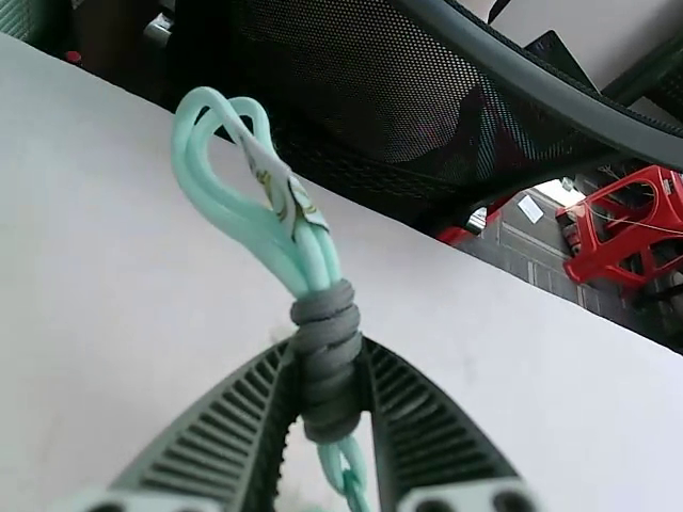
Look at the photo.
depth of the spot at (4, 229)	32.1 cm
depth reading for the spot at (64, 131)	37.2 cm
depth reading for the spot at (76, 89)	39.4 cm
